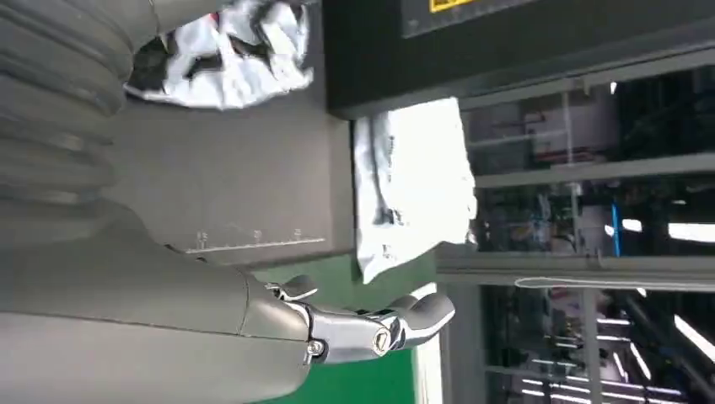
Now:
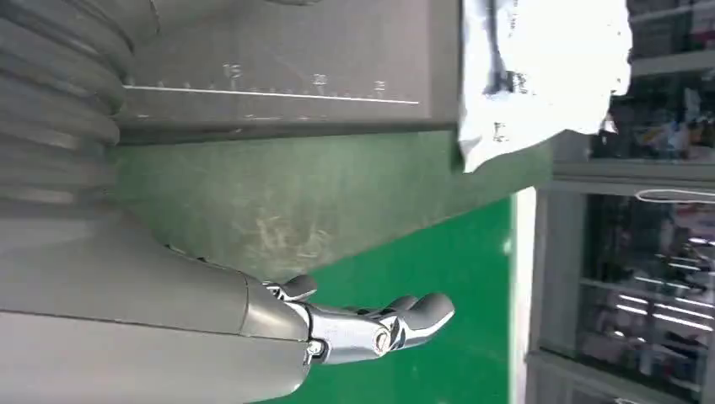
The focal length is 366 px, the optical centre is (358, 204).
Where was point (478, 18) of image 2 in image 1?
[366, 172]
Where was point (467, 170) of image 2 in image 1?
[365, 282]
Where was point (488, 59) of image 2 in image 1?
[375, 199]
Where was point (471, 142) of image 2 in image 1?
[367, 259]
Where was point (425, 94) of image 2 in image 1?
[329, 232]
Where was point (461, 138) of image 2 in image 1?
[359, 256]
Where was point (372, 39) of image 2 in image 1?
[292, 201]
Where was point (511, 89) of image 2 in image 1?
[392, 222]
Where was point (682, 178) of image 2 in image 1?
[546, 268]
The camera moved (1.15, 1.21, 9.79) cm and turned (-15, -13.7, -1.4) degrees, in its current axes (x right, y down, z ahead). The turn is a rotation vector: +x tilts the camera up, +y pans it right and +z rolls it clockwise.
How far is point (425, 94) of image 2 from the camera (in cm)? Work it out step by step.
In image 1: (329, 232)
Lens distortion: small
Without the rotation = (329, 232) rotated by (15, 13.7, 1.4) degrees = (418, 135)
Disparity in y = 135 − 94 = 41 px
Pixels from centre = 135 − 204 = -69 px
Depth = (focal length × move down − pixels from centre × move ahead) ÷ disparity = (366 × 1.21 − (-69) × 9.79) ÷ 41 = (442.86 − (-675.51)) ÷ 41 = 1118.37 ÷ 41 = 27.3 cm
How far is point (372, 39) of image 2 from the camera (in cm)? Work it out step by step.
In image 1: (292, 201)
Lens distortion: small
Without the rotation = (292, 201) rotated by (15, 13.7, 1.4) degrees = (381, 102)
Disparity in y = 102 − 39 = 63 px
Pixels from centre = 102 − 204 = -102 px
Depth = (focal length × move down − pixels from centre × move ahead) ÷ disparity = (366 × 1.21 − (-102) × 9.79) ÷ 63 = (442.86 − (-998.58)) ÷ 63 = 1441.44 ÷ 63 = 22.9 cm
